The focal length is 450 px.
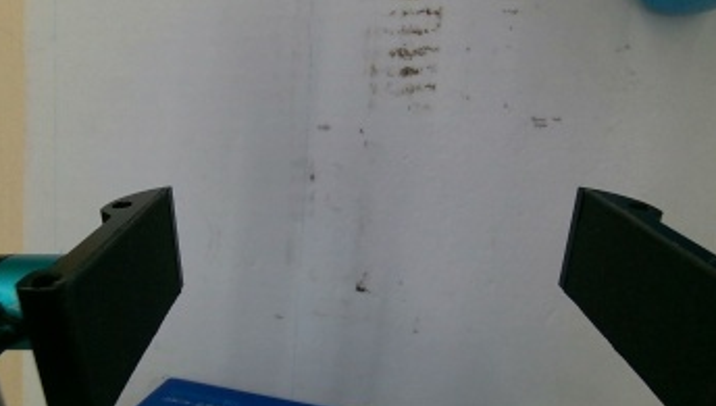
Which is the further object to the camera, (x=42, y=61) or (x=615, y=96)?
(x=42, y=61)

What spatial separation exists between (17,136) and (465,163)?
317 millimetres

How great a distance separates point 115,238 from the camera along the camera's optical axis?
0.078 meters

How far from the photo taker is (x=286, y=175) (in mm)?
286

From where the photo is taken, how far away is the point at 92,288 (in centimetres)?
7.0

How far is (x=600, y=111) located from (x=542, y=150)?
0.123ft

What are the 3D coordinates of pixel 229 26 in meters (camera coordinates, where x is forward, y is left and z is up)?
(0.282, 0.082, 0.113)

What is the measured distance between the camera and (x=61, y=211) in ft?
1.012

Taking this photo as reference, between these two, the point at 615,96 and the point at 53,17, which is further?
the point at 53,17

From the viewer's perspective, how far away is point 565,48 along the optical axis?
261 millimetres

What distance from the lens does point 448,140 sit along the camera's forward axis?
0.273 meters

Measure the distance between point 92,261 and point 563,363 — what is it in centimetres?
27.8

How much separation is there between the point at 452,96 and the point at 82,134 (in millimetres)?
249

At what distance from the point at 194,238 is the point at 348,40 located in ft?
0.533

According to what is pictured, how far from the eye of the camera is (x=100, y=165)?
0.301 m

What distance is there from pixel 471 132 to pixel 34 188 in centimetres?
30.3

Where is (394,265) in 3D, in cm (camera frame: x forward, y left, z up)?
(28.4, -2.2, -3.9)

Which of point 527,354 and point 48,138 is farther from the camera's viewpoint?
point 48,138

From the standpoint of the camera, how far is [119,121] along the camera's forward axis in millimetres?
297

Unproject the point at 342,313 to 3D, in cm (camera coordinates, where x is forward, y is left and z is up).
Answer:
(29.0, 1.0, -7.1)

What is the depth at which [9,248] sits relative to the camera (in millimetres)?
327
